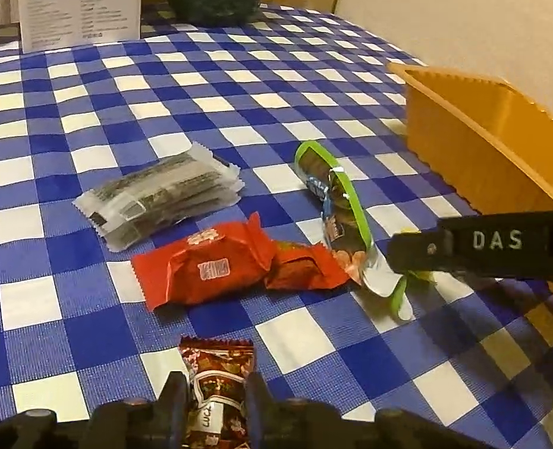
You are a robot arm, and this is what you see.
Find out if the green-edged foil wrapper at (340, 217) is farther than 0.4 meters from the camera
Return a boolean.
false
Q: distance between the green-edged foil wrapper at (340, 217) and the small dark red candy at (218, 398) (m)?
0.123 meters
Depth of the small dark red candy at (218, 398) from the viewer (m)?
0.138 meters
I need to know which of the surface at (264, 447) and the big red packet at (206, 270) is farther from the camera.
the big red packet at (206, 270)
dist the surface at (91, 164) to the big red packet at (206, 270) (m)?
0.129 meters
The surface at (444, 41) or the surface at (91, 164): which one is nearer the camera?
the surface at (91, 164)
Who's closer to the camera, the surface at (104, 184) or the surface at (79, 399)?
the surface at (79, 399)
